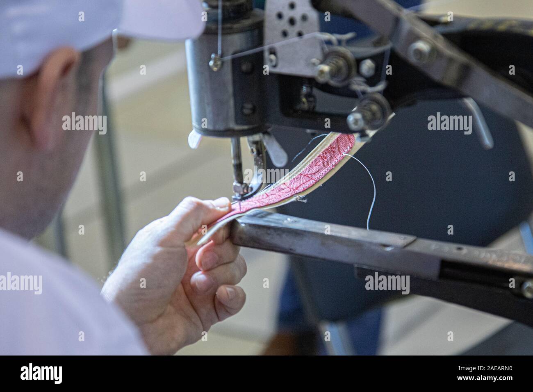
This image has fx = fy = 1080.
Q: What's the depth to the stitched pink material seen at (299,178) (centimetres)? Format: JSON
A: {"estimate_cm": 98.7}
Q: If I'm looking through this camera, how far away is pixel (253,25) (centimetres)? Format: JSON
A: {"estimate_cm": 90.7}
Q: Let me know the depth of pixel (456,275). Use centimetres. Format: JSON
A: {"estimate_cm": 89.9}
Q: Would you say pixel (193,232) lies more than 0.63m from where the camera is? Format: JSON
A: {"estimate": true}
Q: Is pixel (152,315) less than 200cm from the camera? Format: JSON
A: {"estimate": true}
